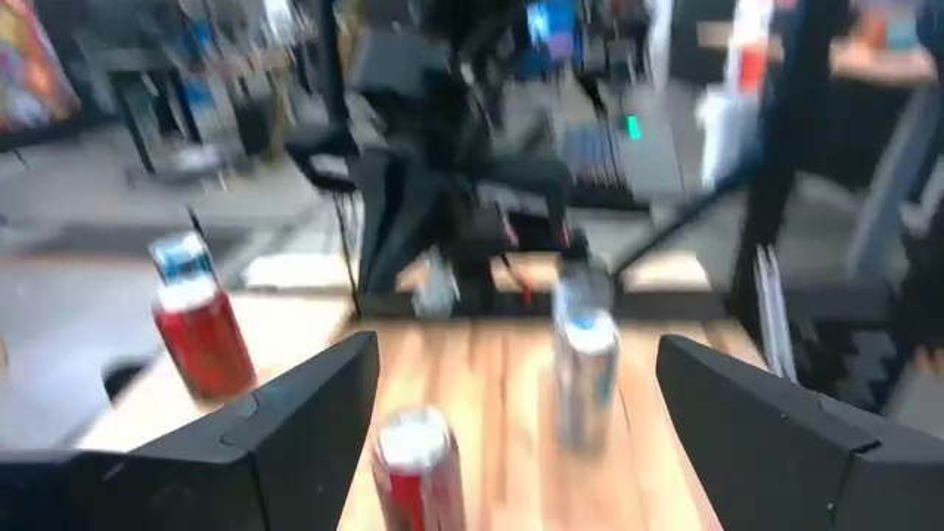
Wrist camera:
If the red can @ (418, 477) is tapped gently on its right side as the camera sees it, so it shifts a bit, are the blue can @ (182, 257) and the red can @ (418, 477) closer together or further apart afterwards?
Closer together
Does a push to the right in the image carry the blue can @ (182, 257) away from or toward the silver can @ (587, 334)?
Toward
Trimming a strip off just one side edge, which side, right or left, would you crop to cut out the red can @ (418, 477) but keep the silver can @ (587, 334)?
Left
